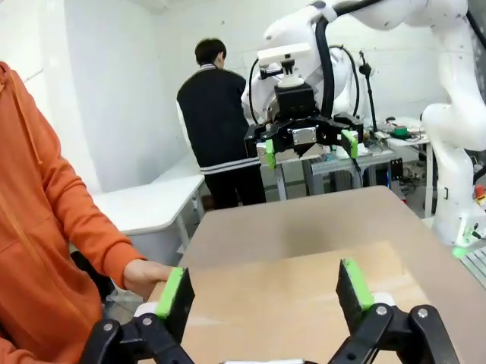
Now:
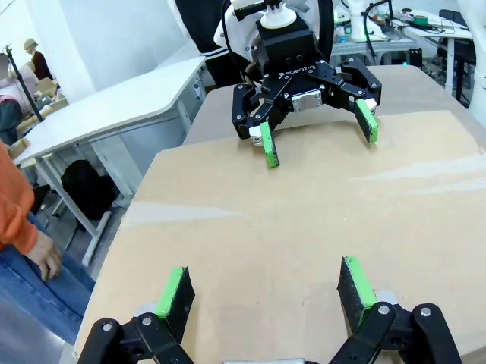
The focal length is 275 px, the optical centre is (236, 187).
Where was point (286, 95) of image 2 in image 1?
moved
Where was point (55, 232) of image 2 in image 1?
hidden
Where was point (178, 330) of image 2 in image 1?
on the gripper
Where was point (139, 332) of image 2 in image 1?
on the gripper
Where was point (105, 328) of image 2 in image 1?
on the gripper
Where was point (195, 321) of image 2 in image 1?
out of view
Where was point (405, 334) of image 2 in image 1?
on the gripper
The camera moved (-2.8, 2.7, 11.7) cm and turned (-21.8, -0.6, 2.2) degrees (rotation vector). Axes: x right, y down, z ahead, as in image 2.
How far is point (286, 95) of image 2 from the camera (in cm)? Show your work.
Match in image 1: it moved, so can't triangulate
Depth by eye: about 28.2 cm
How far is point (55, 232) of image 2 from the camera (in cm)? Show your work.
Match in image 1: hidden, so can't triangulate
Depth by eye: about 181.6 cm
